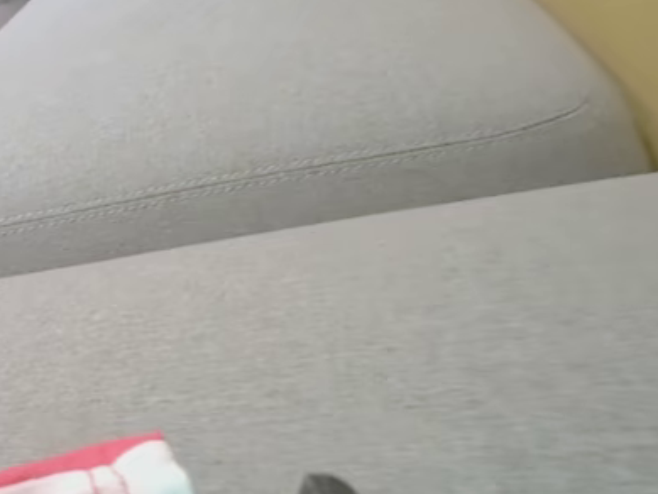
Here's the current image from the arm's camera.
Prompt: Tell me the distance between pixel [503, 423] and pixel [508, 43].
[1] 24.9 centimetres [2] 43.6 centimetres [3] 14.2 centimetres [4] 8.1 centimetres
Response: 2

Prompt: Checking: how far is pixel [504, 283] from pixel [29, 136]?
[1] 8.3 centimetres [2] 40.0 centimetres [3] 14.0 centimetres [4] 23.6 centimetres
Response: 2

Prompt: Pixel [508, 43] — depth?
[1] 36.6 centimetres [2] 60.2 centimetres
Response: 2

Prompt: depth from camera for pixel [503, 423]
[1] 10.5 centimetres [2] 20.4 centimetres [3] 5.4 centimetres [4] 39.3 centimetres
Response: 2

